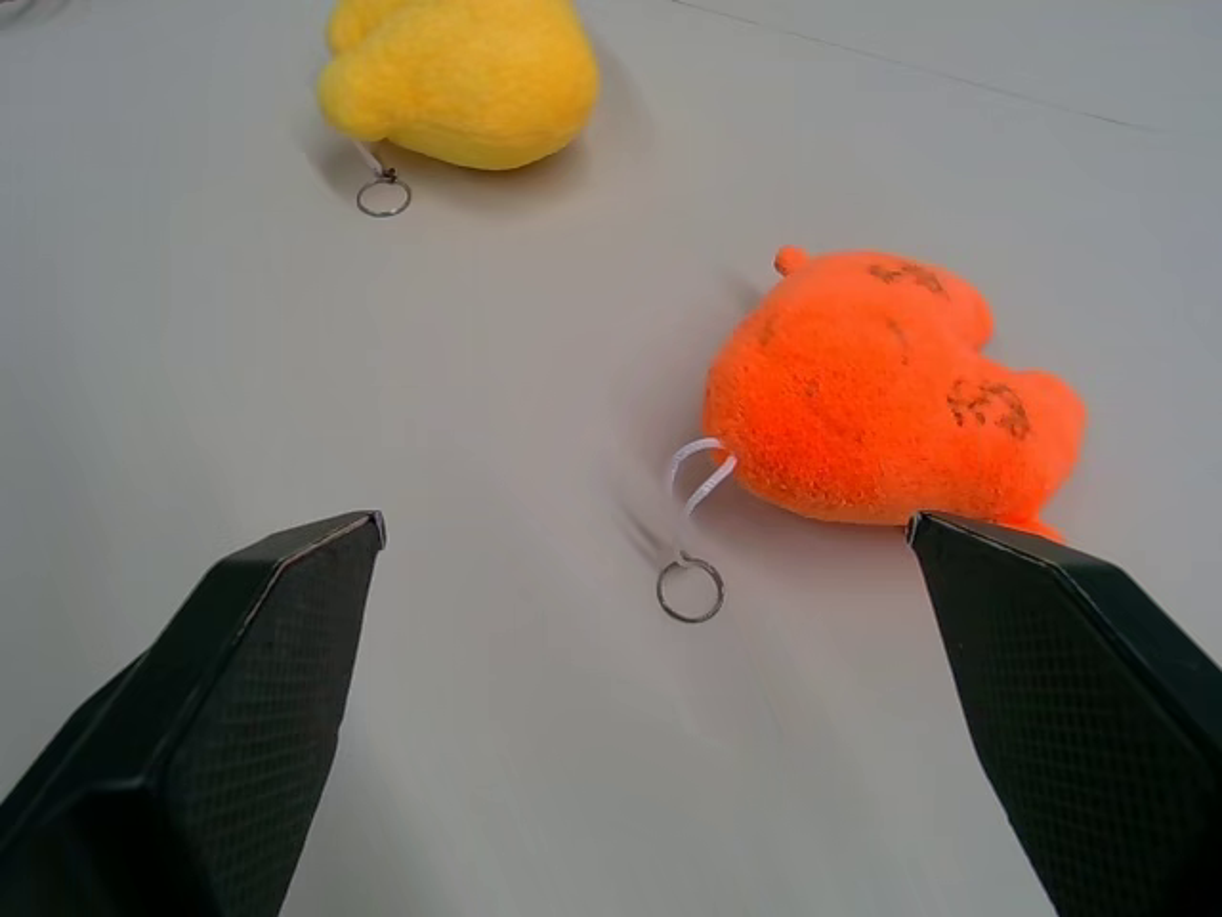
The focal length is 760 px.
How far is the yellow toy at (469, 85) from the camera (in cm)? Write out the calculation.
Real span ≈ 9.3 cm
Endpoints: (317, 85), (598, 85)
Apparent span = 598 − 317 = 281 px
Distance from the camera = focal length × real span ÷ apparent span = 760 × 9.3 ÷ 281 = 25.2 cm
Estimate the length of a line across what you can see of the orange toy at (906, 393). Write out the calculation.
Real span ≈ 9.5 cm
Endpoints: (706, 391), (1076, 395)
Apparent span = √((1076 − 706)² + (395 − 391)²) = 370 px
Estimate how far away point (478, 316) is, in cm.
24.7
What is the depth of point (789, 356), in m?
0.180
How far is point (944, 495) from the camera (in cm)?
17.5
